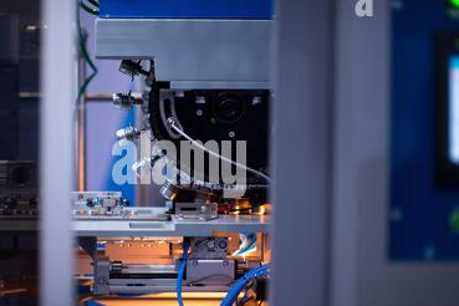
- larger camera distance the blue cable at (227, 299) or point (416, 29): the blue cable at (227, 299)
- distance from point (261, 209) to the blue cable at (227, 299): 0.29 meters
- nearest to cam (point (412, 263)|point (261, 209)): point (412, 263)
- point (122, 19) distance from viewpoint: 1.53 meters
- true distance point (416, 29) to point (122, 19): 0.63 meters
